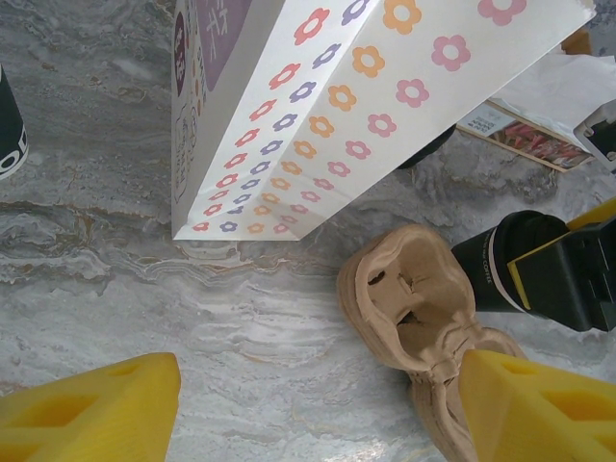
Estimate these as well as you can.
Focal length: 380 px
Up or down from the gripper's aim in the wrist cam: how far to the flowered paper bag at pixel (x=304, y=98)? 0.052 meters up
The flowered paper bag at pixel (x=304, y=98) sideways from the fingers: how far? 0.006 meters to the left
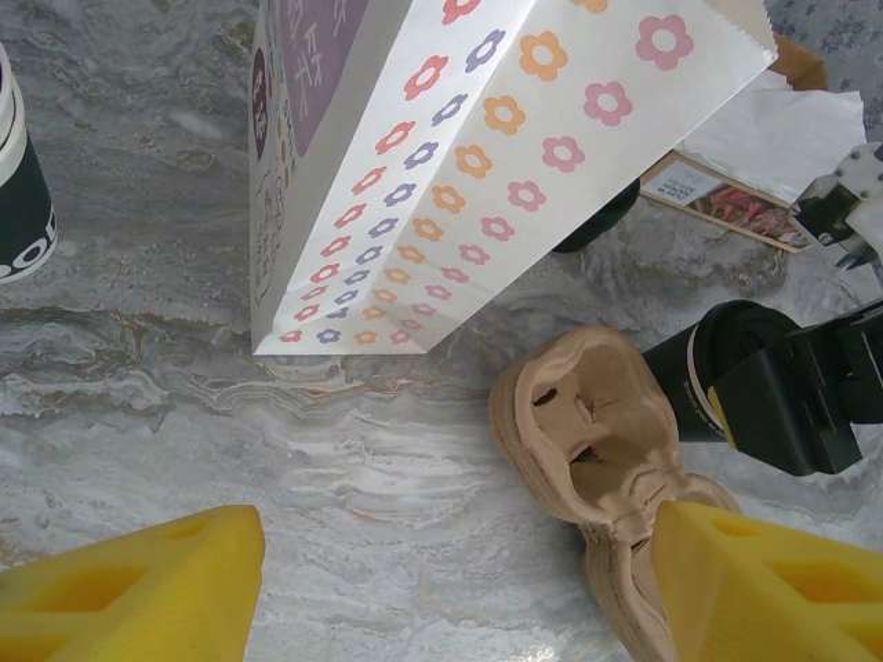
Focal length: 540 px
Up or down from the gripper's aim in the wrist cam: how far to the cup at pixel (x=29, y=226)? 0.005 meters up
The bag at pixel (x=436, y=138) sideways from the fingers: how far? 0.007 meters to the left
